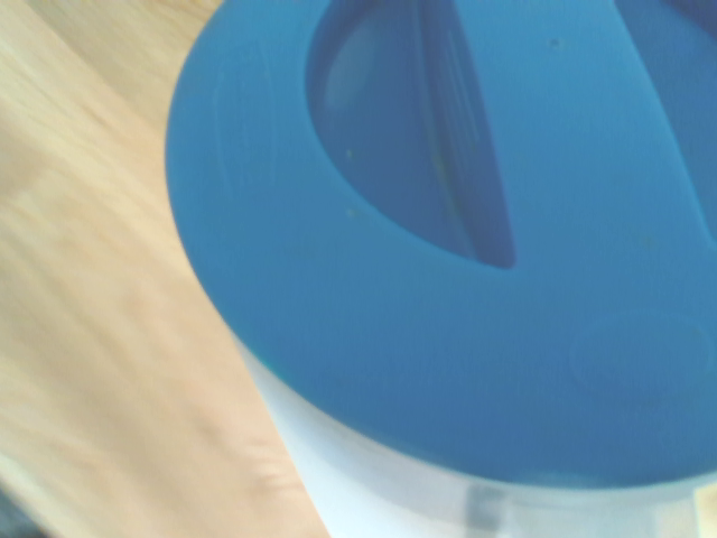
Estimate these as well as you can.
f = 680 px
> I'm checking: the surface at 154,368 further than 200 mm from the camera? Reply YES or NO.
YES
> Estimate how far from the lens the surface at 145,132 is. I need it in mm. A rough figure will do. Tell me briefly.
397 mm, roughly.
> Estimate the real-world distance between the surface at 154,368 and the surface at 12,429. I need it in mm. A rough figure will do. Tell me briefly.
Looks like 79 mm.
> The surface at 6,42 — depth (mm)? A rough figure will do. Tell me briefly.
Roughly 402 mm.
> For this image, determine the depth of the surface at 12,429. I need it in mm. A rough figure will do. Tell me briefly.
Looks like 366 mm.
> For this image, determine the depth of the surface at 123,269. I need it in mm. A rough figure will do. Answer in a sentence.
The camera is 383 mm from the surface at 123,269.
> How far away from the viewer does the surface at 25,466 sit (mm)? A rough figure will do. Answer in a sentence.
It's roughly 363 mm from the lens.
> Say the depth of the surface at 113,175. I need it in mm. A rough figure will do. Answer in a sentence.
It's 392 mm away.
